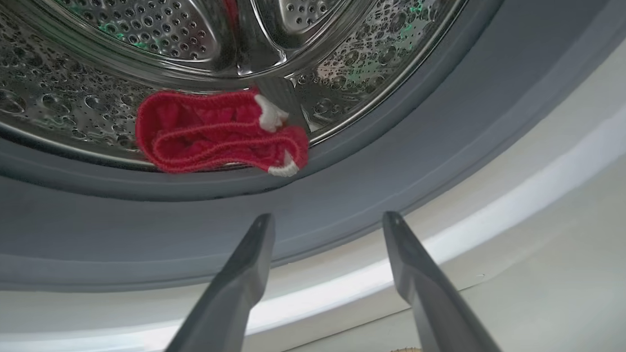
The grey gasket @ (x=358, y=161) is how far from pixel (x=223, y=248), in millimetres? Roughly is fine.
89 millimeters.

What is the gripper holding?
The gripper isn't holding anything; its fingers are open and empty.

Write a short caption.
A folded red and white cloth item lies at the opening of a washing machine drum, with gripper fingers nearby.

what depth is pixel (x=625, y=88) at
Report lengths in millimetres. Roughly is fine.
115 millimeters.

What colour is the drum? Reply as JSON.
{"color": "silver"}

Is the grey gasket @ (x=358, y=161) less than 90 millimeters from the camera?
No.

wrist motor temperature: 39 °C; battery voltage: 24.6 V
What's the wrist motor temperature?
39 °C

